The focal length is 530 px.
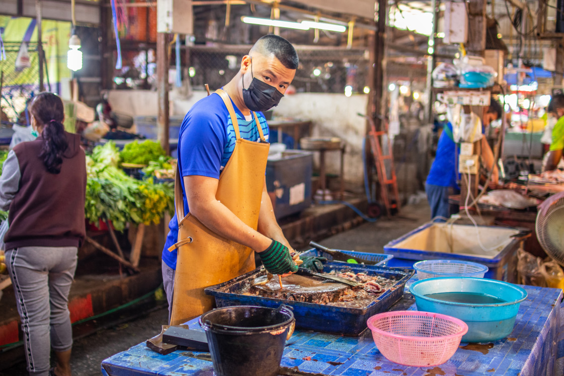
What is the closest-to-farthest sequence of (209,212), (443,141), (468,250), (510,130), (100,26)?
(209,212) < (468,250) < (443,141) < (100,26) < (510,130)

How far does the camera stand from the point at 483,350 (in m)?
2.04

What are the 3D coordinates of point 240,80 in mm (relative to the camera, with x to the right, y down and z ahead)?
(-191, -501, 2473)

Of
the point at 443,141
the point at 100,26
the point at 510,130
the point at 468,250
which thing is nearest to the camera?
the point at 468,250

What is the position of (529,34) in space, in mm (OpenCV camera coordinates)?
(3544, -2199, 7609)

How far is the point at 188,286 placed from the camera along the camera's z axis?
8.18 ft

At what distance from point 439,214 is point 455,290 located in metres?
3.79

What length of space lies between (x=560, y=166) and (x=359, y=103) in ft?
15.3

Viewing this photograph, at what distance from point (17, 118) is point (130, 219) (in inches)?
189

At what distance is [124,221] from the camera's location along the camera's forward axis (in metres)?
5.28

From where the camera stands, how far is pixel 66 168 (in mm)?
3686

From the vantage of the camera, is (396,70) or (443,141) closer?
(443,141)

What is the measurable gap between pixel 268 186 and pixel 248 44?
20.9ft

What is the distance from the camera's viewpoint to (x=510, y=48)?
8.20 metres

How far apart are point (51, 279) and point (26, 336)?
432 mm

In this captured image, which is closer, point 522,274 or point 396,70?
point 522,274

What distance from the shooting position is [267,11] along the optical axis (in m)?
16.7

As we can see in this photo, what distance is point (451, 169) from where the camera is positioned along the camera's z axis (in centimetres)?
593

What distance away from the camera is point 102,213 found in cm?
520

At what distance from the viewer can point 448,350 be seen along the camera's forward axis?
1.84 metres

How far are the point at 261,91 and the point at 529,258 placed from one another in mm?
3657

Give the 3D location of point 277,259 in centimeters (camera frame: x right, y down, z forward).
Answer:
(-2, 31, 231)
